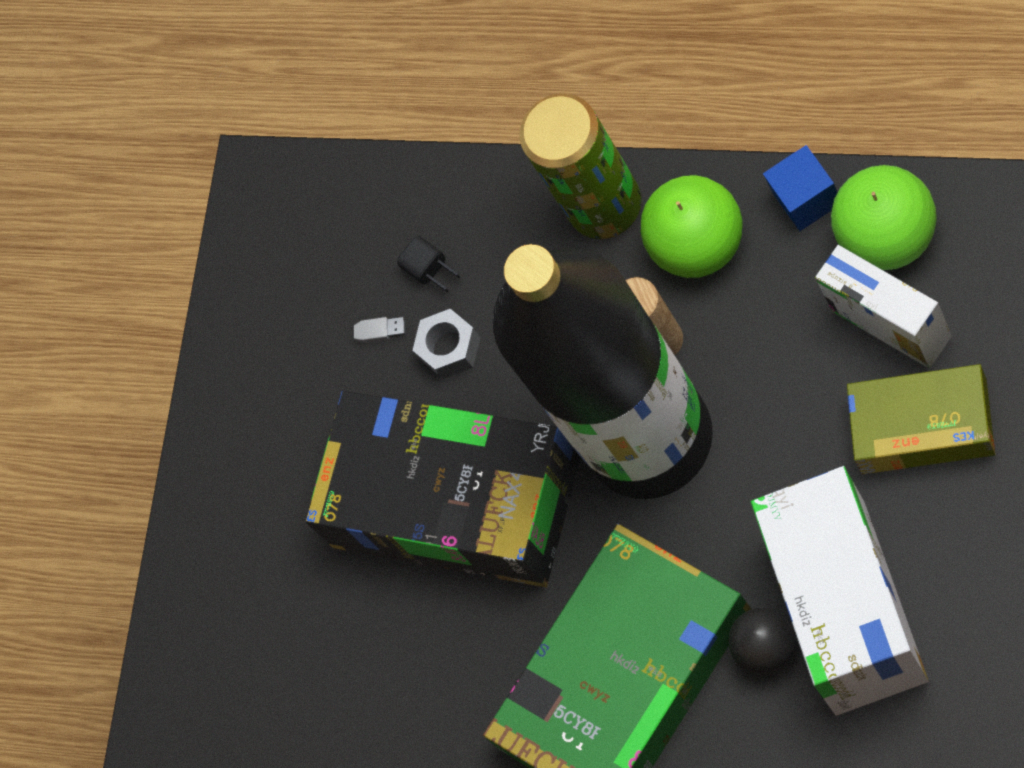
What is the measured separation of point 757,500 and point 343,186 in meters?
0.426

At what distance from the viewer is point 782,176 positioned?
2.262 meters

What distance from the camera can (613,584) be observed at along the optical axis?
7.194ft

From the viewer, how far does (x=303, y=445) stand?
2.328 m

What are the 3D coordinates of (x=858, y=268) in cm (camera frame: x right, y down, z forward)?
(22.5, -7.5, 219.3)

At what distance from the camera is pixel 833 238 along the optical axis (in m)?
2.275

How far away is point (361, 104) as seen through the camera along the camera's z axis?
3.189 metres

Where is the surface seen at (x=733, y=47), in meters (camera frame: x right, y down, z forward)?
(0.204, -0.310, 3.105)

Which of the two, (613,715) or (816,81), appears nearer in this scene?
(613,715)

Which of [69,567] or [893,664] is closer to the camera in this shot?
[893,664]

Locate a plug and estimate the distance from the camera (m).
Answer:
[379,329], 2.334 m

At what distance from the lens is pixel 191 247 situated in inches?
125.41

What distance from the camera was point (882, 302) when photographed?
218.1 cm

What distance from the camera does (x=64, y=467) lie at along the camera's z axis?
10.311 feet

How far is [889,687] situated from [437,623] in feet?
1.030

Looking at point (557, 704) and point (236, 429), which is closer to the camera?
point (557, 704)

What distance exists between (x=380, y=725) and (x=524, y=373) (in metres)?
0.322

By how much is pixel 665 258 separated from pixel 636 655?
0.892 feet
